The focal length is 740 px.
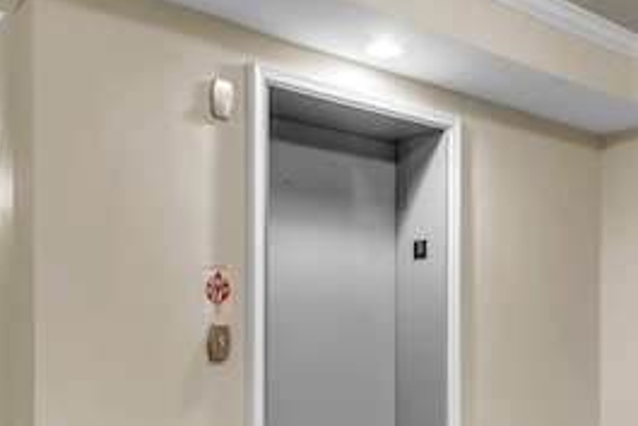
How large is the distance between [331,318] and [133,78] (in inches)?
63.5

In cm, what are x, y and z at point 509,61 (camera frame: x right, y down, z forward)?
(87, -67, 342)

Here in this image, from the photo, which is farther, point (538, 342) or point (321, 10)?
point (538, 342)

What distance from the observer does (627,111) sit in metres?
4.12

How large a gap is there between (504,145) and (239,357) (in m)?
2.01

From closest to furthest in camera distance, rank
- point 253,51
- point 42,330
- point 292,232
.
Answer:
point 42,330 → point 253,51 → point 292,232

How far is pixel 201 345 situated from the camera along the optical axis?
285cm

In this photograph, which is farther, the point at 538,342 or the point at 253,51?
the point at 538,342

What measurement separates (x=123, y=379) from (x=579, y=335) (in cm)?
285

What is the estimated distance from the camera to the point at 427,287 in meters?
3.86

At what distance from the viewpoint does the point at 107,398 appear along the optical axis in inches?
103

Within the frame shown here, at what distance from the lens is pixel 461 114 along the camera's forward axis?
12.9ft

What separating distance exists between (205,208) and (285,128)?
39.1 inches

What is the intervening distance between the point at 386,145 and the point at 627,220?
161 centimetres

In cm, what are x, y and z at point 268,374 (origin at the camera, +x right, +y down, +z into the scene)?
(-24, 80, 357)

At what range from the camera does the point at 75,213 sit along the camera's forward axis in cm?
266

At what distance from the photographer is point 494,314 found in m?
3.92

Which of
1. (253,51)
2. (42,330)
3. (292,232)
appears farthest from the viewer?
(292,232)

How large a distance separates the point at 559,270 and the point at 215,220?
2.29 metres

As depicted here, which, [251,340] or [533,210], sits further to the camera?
[533,210]

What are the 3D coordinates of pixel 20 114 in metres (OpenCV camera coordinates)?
(-1.03, -0.32, 2.73)

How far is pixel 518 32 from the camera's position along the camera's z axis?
11.3 ft

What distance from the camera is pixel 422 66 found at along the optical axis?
3535 mm
